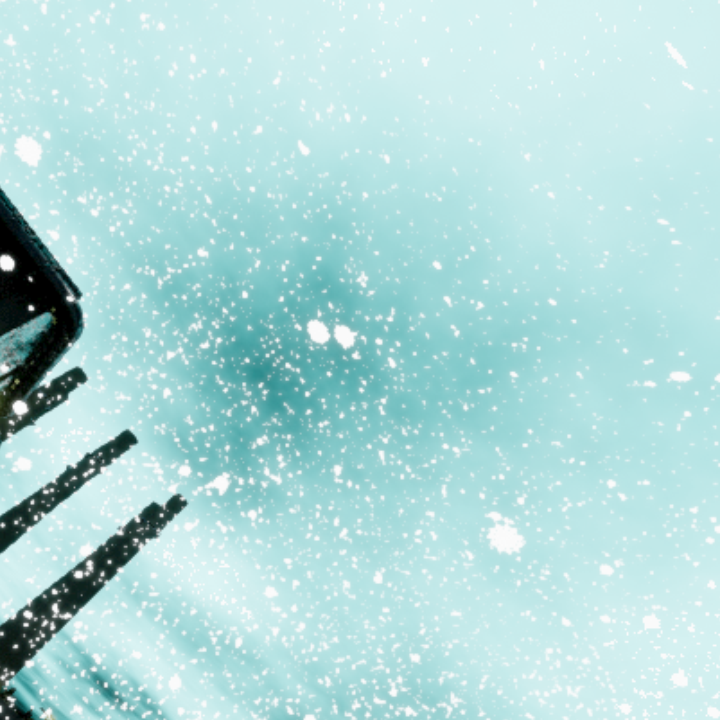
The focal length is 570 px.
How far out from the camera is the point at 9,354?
22257 mm

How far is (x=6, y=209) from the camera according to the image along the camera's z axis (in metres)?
18.5

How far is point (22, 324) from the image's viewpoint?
18597 millimetres

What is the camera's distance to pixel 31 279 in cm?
1724

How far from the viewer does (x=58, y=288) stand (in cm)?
1869

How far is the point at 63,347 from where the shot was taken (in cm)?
1999
